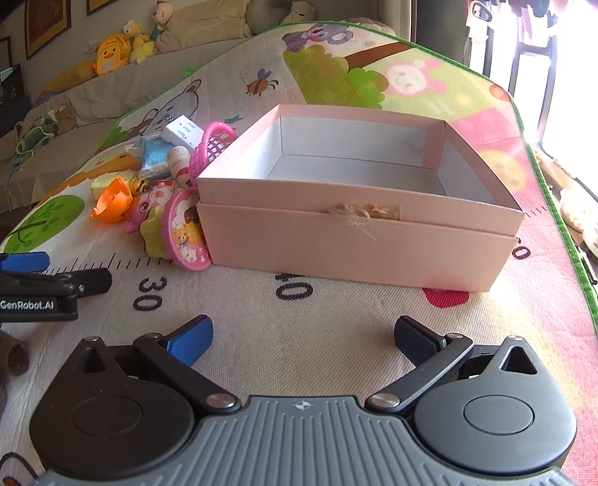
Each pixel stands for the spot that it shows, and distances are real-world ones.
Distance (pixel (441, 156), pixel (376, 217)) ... 20.0 cm
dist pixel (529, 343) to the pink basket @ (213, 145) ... 27.6 cm
